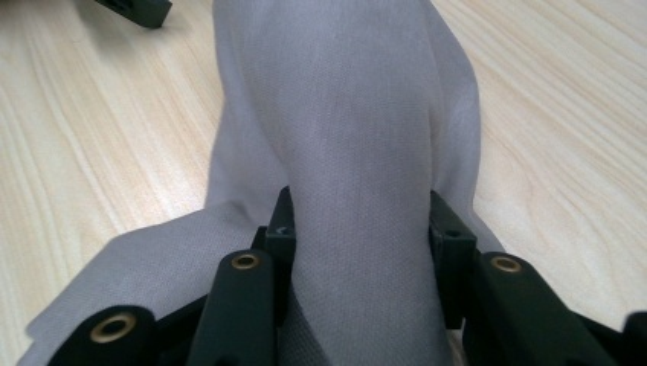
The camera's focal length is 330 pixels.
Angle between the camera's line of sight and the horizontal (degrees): 66°
